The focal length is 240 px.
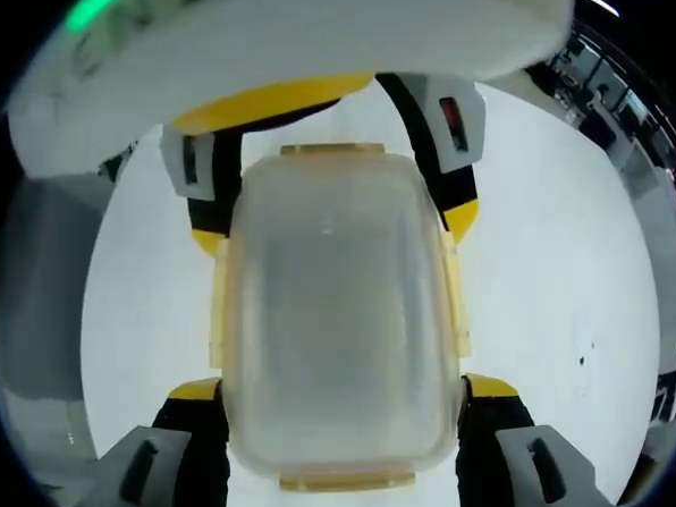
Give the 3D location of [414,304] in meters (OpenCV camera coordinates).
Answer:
(0.030, 0.020, 0.089)

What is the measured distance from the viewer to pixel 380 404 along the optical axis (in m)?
0.07

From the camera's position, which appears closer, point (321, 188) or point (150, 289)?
point (321, 188)

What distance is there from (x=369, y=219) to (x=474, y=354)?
0.14 meters

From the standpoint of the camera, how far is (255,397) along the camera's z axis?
7.5 centimetres

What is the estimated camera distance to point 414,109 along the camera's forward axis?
68 millimetres

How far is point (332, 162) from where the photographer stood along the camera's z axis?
0.11m

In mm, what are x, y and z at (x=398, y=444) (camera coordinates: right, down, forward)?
(23, 73, 69)

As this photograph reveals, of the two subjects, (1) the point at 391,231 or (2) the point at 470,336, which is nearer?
(1) the point at 391,231

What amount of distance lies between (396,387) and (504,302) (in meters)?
0.15

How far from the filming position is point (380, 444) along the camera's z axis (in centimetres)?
6.9

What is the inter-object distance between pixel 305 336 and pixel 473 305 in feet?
0.49

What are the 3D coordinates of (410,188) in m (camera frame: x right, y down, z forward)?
(0.033, -0.030, 0.106)

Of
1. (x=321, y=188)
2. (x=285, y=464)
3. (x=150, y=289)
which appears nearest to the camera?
(x=285, y=464)

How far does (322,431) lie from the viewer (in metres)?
0.07

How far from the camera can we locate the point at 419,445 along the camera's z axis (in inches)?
2.70

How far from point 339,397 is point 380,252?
58 mm

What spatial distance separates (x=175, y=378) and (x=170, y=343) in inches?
1.18

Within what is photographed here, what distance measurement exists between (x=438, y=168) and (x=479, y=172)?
0.622 ft

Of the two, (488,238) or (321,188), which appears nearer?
(321,188)

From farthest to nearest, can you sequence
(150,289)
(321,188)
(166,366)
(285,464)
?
(150,289)
(166,366)
(321,188)
(285,464)

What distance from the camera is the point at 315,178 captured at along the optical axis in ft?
0.35

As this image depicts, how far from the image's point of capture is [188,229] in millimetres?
192
